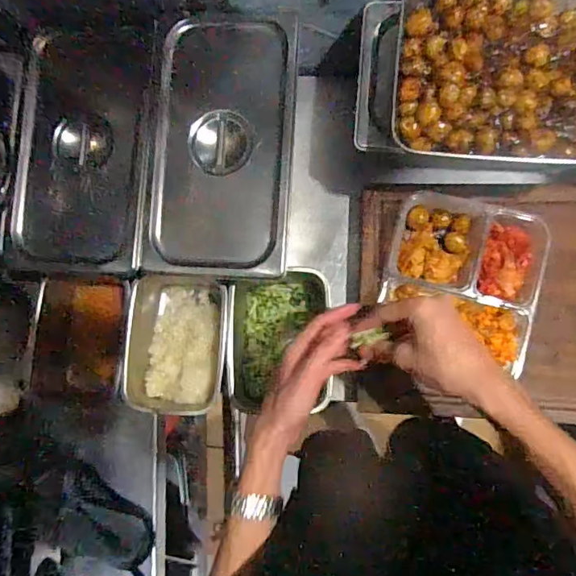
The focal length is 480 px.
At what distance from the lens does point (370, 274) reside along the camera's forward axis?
645 millimetres

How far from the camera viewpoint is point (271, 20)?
1.906 ft

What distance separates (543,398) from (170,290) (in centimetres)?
55.3

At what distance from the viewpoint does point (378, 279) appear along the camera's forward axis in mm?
640

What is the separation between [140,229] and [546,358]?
57.5 centimetres

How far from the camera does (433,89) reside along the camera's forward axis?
1.655 feet

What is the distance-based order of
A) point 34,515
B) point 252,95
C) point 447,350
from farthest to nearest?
point 34,515 > point 252,95 > point 447,350

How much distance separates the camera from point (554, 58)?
1.700ft

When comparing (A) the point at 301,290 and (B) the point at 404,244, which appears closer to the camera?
(B) the point at 404,244

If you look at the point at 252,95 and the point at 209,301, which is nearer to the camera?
the point at 252,95

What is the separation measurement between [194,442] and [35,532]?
0.785ft

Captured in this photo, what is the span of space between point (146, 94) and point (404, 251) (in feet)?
1.232

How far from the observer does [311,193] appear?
0.703 meters

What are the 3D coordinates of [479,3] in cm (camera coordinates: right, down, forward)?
(20.1, -29.8, 50.8)

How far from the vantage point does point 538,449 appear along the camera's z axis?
381mm

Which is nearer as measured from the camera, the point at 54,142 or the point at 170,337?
the point at 54,142

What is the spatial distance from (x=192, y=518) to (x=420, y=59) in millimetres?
675

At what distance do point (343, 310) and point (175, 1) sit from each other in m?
0.412

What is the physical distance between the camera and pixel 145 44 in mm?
593

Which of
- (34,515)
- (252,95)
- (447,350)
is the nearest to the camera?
(447,350)

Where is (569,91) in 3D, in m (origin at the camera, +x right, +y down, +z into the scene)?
(0.288, -0.201, 0.497)

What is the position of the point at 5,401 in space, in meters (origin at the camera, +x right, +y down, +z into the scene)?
(-0.378, 0.152, 0.648)

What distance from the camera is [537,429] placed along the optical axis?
390mm
